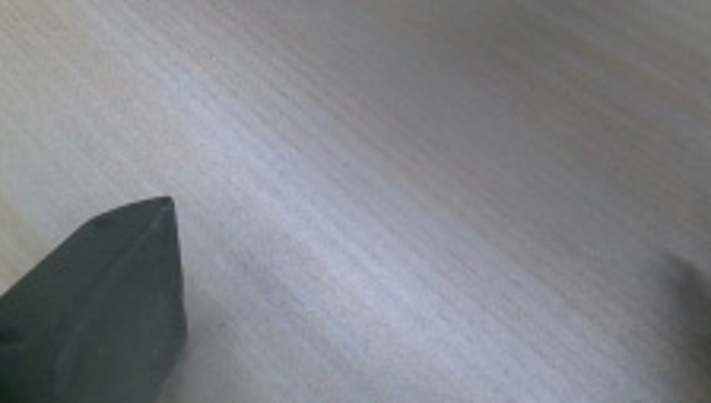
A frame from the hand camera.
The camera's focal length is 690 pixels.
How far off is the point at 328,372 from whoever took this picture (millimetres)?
100
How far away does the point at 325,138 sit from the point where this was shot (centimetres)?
11.9
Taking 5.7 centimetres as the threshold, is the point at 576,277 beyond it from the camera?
Yes
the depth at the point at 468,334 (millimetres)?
101
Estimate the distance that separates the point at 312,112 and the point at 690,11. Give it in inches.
2.9
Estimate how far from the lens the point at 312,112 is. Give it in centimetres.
12.2
